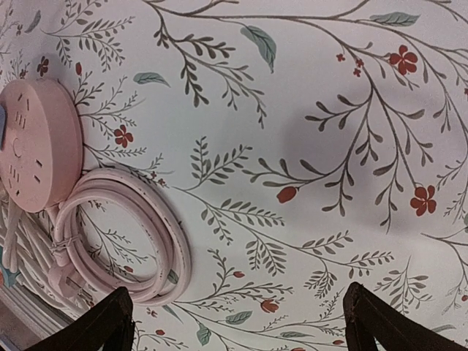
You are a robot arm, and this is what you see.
Query: Please give the horizontal and the vertical move that line up the jaws with the round pink socket hub. A rough figure will do.
Result: left by 12 centimeters / up by 5 centimeters
